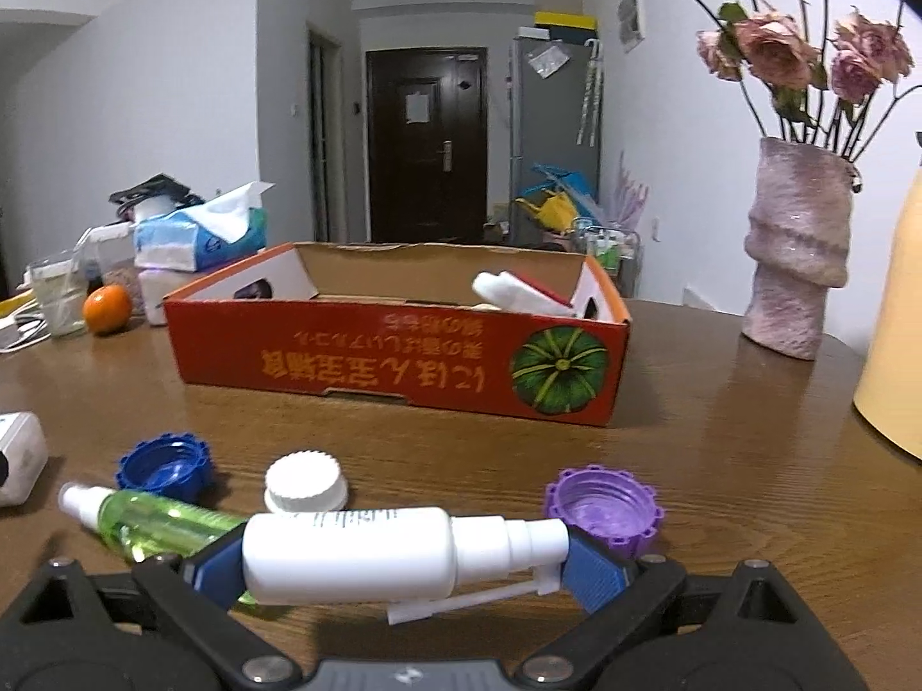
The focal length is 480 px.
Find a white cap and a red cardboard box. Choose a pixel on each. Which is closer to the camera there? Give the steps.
White cap: at (307, 483), depth ≈ 21.9 cm
Red cardboard box: at (403, 365), depth ≈ 29.7 cm
Depths: 21.9 < 29.7
Answer: white cap
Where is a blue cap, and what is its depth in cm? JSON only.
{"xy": [166, 464], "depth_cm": 24.5}
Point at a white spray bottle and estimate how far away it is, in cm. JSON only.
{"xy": [371, 560], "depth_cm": 11.2}
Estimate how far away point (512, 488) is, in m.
0.240
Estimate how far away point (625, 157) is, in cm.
190.3
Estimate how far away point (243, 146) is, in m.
2.317
